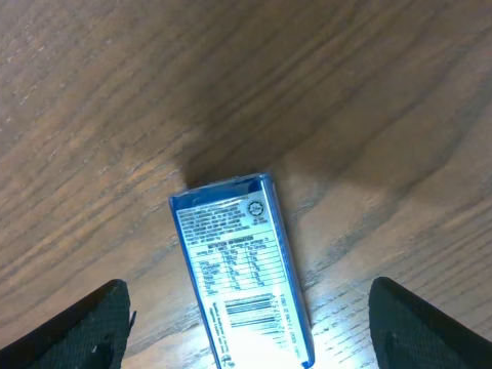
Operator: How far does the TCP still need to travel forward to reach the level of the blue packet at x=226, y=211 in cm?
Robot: Looks like 3.3 centimeters.
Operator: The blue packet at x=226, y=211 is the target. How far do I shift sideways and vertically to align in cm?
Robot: 0.7 centimeters to the left and 1.2 centimeters up.
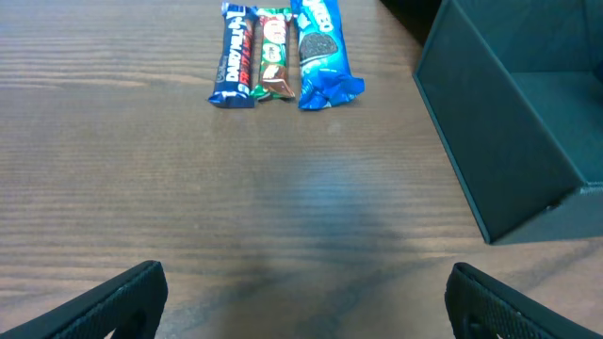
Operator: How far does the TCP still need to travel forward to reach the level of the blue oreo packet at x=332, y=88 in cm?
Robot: Looks like 18.9 centimeters.
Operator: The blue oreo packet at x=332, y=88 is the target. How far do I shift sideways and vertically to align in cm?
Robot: 2.4 centimeters to the right and 2.1 centimeters up.
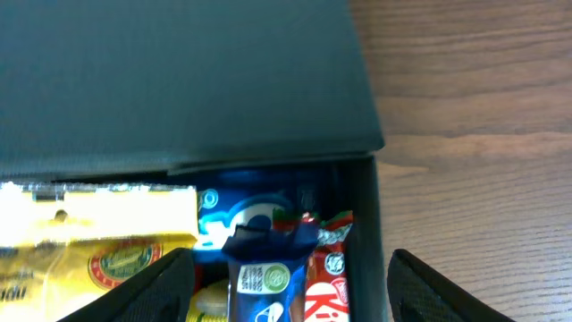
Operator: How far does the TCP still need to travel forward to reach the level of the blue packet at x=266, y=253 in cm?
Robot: Looks like 2.3 centimeters.
